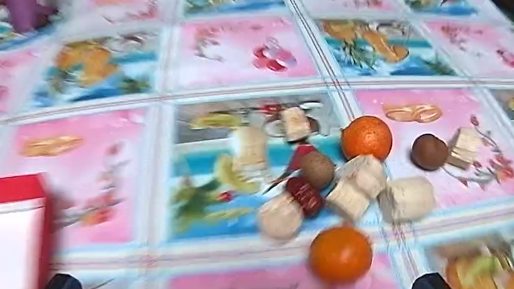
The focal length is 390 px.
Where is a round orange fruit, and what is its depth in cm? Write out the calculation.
Pixel: (342, 252)
Edge pixels: (309, 255), (372, 255)
Size in pixels = 372 − 309 = 63 px
Real size ≈ 3.1 cm
Depth = focal length × real size / size in pixels = 390 × 3.1 / 63 = 19.2 cm
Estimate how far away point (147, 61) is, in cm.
35.1
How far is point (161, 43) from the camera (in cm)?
37.4
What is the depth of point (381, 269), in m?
0.196
